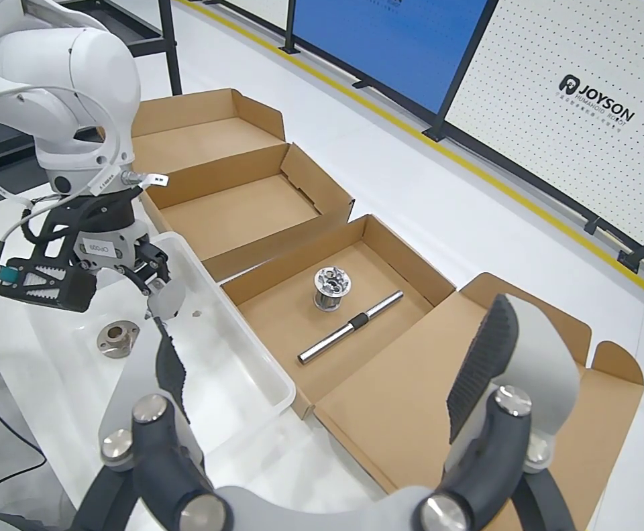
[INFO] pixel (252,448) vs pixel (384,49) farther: Pixel (384,49).
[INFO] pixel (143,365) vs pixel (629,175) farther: Pixel (629,175).
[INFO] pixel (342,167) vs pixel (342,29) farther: Pixel (342,29).
